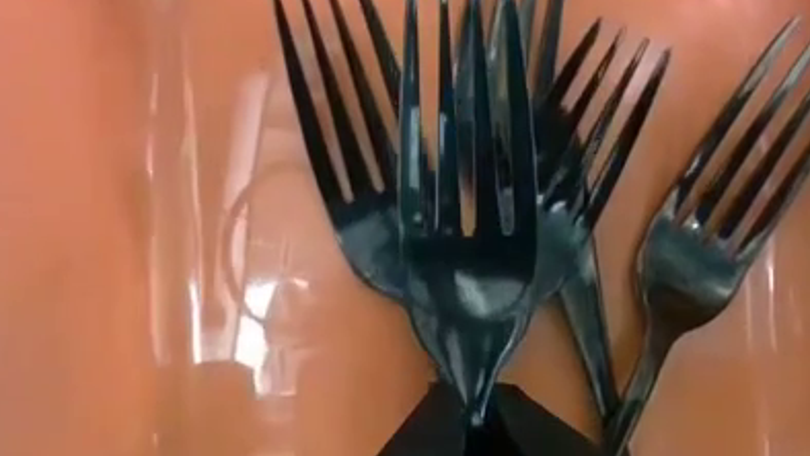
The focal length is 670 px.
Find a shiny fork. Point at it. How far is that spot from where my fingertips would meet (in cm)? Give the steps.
Where the fingertips would meet: pixel (486, 423), depth ≈ 10.9 cm
Shiny fork: pixel (708, 231), depth ≈ 15.3 cm
Forward = object depth - fingertip depth = 15.3 - 10.9 = 4.4 cm
Right of the fingertips ≈ 5.5 cm
Down from the fingertips ≈ -3.6 cm
Straight-line distance = √(forward² + right² + down²) = √(4.4² + 5.5² + (-3.6)²) = 7.9 cm
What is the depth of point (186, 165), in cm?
14.7
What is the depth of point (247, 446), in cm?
14.8
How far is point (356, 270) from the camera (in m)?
0.146
